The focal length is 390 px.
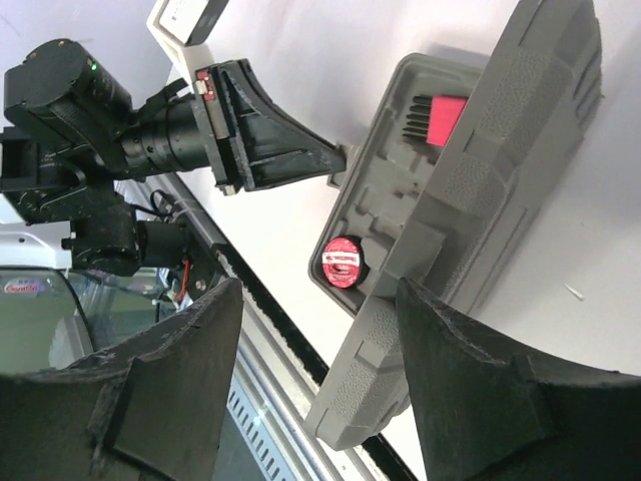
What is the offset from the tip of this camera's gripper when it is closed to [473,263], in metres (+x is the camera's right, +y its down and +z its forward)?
(0.067, -0.007, 0.020)

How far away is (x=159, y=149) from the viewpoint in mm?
311

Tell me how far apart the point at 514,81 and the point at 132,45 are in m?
0.69

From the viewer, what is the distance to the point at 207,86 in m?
0.28

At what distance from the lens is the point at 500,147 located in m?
0.14

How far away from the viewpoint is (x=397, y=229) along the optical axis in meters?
0.30

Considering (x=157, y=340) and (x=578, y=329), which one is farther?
(x=578, y=329)

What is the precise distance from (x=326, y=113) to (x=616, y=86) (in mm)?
234

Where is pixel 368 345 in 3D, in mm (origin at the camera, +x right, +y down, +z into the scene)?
(18, 41, 155)

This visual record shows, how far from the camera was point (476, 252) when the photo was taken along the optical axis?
160 millimetres

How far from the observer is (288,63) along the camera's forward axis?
1.411 feet

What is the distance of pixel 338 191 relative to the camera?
366 mm

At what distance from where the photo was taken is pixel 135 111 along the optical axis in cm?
31.2

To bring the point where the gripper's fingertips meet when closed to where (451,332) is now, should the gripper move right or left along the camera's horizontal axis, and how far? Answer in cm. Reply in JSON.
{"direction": "right", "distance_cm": 3.2}

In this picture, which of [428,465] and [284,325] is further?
[284,325]

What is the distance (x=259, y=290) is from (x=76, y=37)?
0.50 metres

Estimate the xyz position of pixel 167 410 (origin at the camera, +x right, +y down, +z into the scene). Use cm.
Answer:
(-3.0, 3.3, 7.6)

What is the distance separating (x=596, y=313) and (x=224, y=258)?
383 millimetres

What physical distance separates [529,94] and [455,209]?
0.05m

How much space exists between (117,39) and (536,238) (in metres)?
0.68

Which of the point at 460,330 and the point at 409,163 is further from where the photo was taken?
the point at 409,163

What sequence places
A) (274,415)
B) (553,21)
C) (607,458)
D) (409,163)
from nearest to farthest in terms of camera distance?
(607,458) → (553,21) → (409,163) → (274,415)

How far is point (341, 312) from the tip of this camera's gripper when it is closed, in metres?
0.21

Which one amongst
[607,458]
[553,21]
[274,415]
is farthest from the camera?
[274,415]

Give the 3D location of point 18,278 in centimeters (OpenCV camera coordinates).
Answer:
(-56.6, 7.0, 71.8)

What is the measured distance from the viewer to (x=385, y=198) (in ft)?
1.02

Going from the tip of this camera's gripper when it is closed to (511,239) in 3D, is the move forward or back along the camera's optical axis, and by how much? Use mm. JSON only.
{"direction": "forward", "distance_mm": 61}
